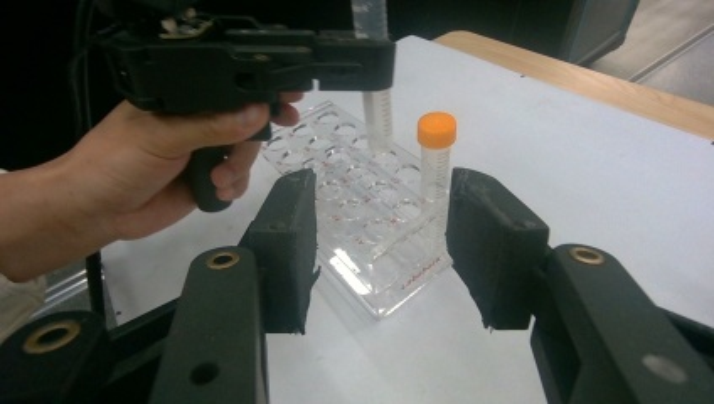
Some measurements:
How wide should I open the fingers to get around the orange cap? About 0.8 inches
